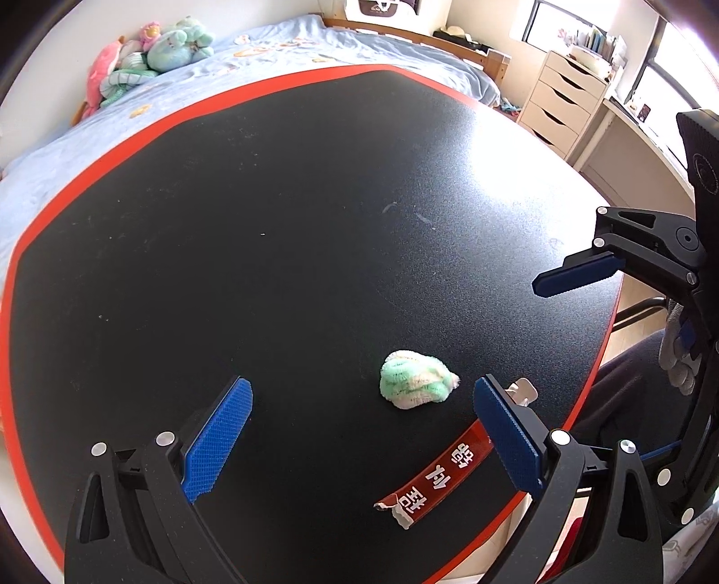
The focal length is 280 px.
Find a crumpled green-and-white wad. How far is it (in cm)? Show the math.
Position in the image: (415, 378)
Edges: (410, 409), (425, 355)
Span in pixels = √((425 − 410)² + (409 − 355)²) = 56 px
Actual span ≈ 2.4 cm
Depth = focal length × actual span / span in pixels = 280 × 2.4 / 56 = 12.0 cm
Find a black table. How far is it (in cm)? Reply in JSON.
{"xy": [288, 233], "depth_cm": 16.0}
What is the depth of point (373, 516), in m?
0.097
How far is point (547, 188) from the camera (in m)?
0.227
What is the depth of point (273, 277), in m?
0.146
